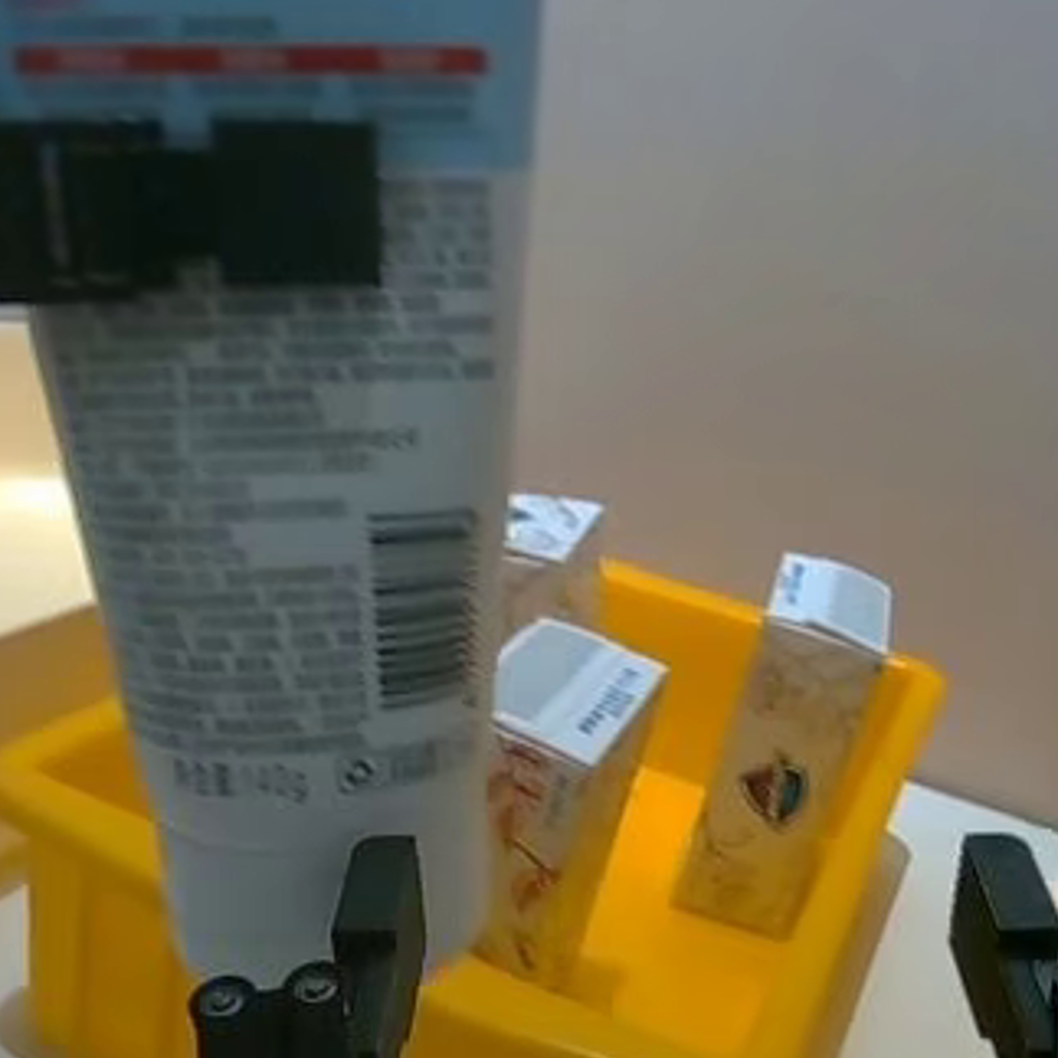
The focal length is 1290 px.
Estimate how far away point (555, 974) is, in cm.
30.8
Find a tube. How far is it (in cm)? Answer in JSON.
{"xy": [289, 473], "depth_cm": 15.7}
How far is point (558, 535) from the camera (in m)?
0.370
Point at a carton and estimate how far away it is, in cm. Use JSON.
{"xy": [748, 872], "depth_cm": 37.9}
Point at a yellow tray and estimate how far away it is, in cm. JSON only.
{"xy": [515, 1053], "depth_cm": 22.7}
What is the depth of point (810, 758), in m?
0.361
